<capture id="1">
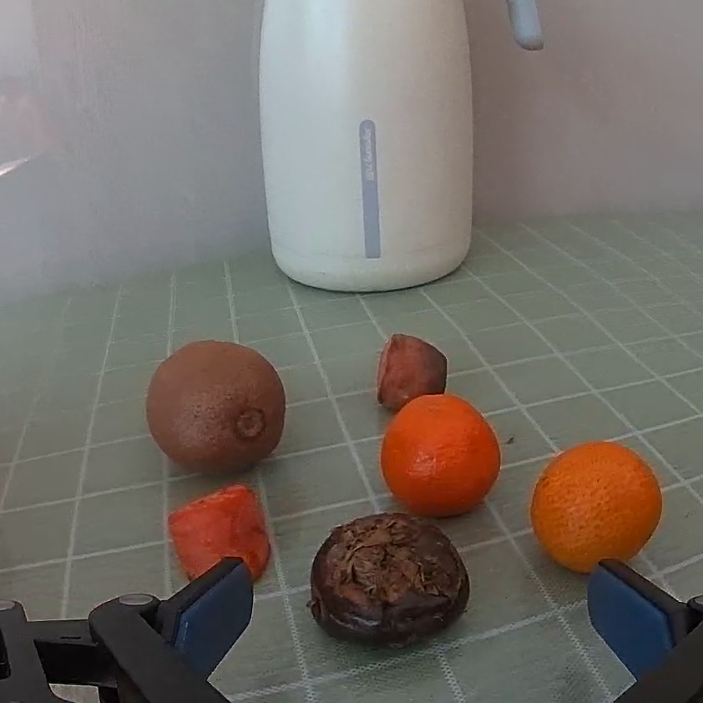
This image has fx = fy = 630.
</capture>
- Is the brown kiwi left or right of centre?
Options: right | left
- left
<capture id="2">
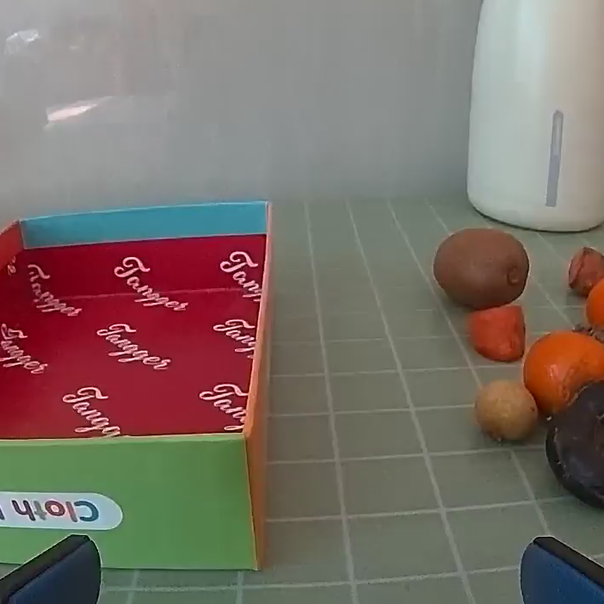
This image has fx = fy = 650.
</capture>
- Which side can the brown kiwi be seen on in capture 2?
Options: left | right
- right
